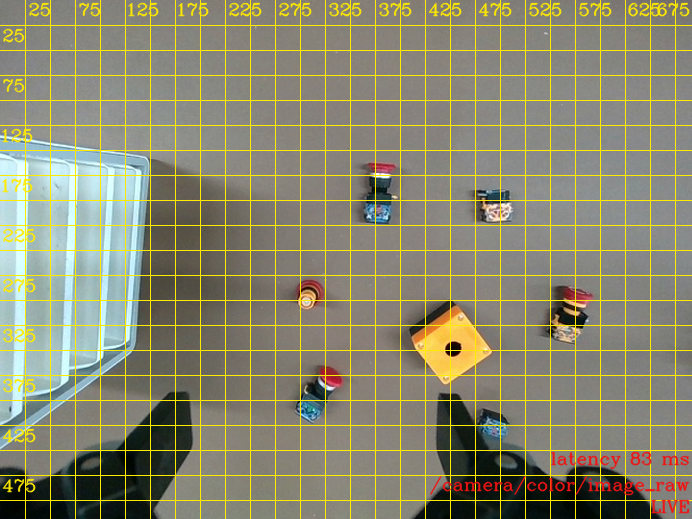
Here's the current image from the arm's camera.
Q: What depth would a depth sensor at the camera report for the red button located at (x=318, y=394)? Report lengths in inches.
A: 24.2
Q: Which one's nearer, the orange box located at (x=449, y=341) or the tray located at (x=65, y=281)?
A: tray
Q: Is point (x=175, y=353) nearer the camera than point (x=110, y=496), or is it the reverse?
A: point (x=110, y=496)
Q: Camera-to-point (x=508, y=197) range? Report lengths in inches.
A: 21.6
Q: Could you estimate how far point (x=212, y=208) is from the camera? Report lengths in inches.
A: 23.0
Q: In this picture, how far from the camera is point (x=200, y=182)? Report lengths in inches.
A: 22.8
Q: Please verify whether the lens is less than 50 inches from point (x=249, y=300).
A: yes
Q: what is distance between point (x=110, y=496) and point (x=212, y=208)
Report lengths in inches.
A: 20.8
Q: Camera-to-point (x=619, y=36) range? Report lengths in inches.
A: 21.0
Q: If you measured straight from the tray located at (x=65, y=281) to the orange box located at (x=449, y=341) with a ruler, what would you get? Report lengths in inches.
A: 17.9
